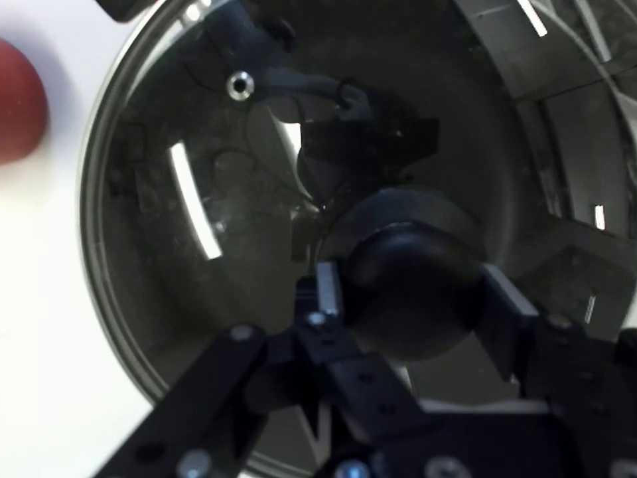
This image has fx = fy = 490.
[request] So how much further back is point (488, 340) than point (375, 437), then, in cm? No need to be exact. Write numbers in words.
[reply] Seven centimetres
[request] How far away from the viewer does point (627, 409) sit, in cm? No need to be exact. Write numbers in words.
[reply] Nine centimetres
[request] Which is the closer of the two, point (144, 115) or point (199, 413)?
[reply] Point (199, 413)
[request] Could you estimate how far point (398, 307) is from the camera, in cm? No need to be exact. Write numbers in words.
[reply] Fifteen centimetres
